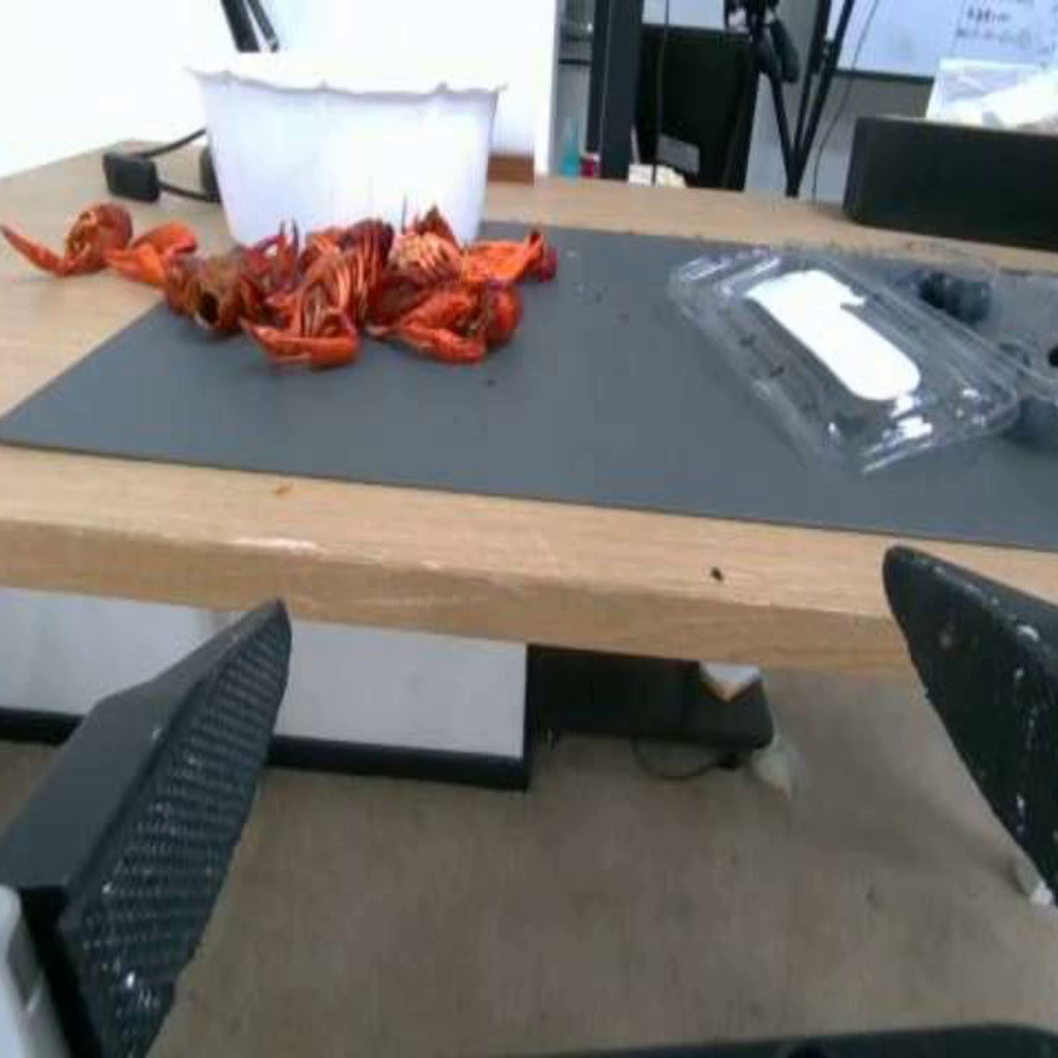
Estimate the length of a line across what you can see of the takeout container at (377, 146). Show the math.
True span ≈ 19.5 cm
Opposite edges: (211, 148), (489, 145)
Apparent span = √((489 - 211)² + (148 - 145)²) = 278 px
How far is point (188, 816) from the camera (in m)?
0.086
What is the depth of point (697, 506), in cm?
29.4
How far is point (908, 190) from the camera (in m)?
0.737
